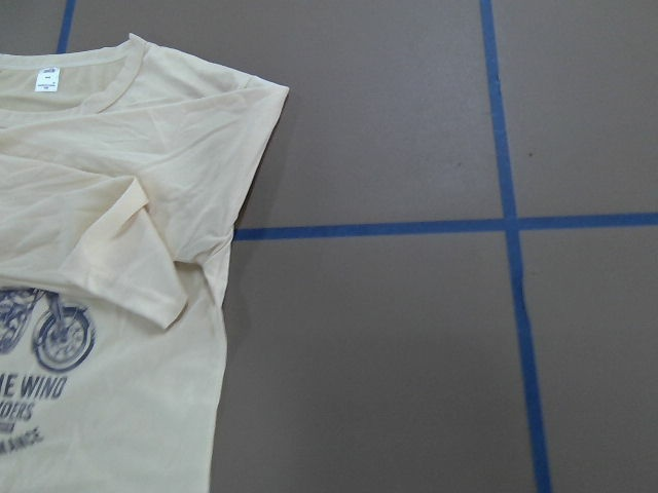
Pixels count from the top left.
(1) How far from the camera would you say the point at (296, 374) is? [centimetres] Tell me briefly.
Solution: Roughly 33.9 centimetres.
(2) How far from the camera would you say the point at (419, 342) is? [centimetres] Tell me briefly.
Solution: Roughly 33.5 centimetres.
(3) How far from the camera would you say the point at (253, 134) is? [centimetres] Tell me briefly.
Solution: Roughly 39.9 centimetres.
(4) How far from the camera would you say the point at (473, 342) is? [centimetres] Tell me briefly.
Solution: Roughly 33.0 centimetres.
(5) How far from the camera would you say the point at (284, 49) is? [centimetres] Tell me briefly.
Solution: Roughly 42.5 centimetres.
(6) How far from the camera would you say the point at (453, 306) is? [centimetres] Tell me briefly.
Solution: Roughly 33.9 centimetres.
